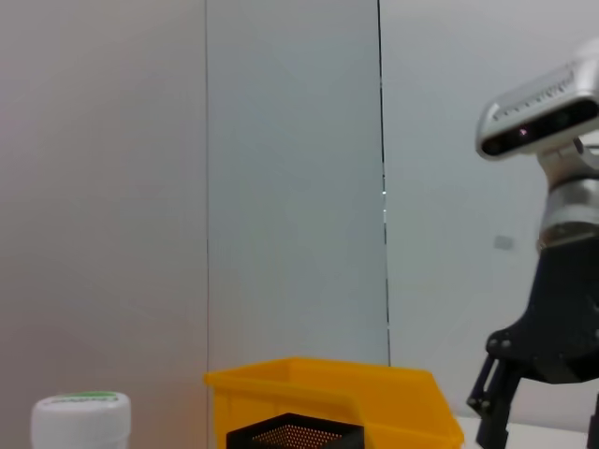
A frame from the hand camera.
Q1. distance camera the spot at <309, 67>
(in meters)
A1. The spot at <309, 67> is at a depth of 0.869 metres.

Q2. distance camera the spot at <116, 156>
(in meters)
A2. The spot at <116, 156> is at a depth of 0.598 metres.

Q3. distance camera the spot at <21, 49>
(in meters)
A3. The spot at <21, 49> is at a depth of 0.529 metres.

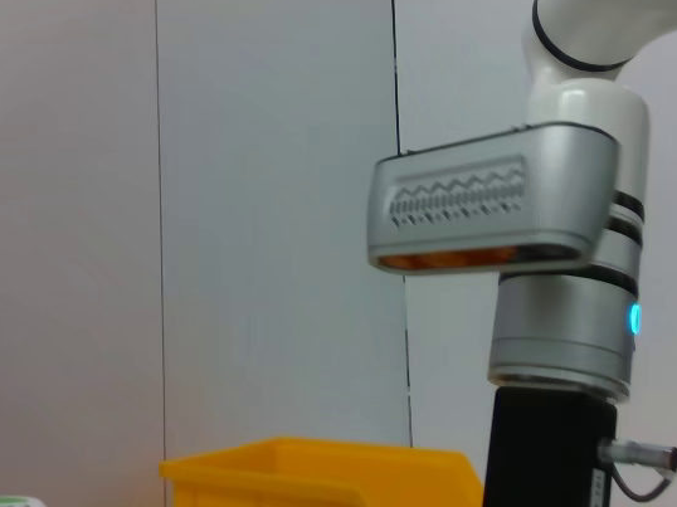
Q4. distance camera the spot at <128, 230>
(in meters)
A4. The spot at <128, 230> is at a depth of 0.645 metres.

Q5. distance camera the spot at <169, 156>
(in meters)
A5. The spot at <169, 156> is at a depth of 0.692 metres.

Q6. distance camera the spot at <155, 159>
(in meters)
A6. The spot at <155, 159> is at a depth of 0.677 metres.

